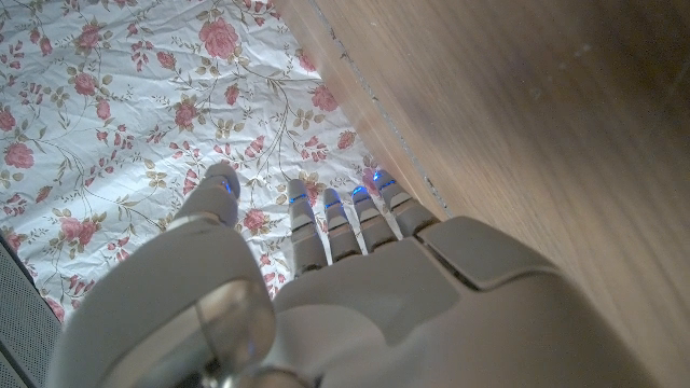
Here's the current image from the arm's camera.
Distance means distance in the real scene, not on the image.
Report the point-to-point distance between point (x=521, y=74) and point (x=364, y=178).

17.2 in

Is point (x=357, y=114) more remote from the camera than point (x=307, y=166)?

No

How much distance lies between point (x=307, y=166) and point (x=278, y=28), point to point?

11.4 in

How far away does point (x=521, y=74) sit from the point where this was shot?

3.8 in

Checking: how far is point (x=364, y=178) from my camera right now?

21.0 in

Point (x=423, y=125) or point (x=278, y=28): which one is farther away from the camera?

Point (x=278, y=28)

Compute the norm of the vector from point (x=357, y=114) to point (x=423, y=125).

9.1 in

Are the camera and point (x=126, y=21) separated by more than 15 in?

Yes

